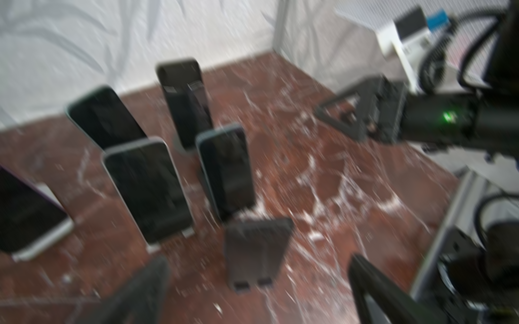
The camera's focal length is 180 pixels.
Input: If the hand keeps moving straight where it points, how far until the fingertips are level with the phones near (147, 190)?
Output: The phones near (147, 190): 14.2 cm.
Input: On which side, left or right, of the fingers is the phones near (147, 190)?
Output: Left, I think.
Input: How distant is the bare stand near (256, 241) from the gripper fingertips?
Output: About 10.0 cm straight-line.
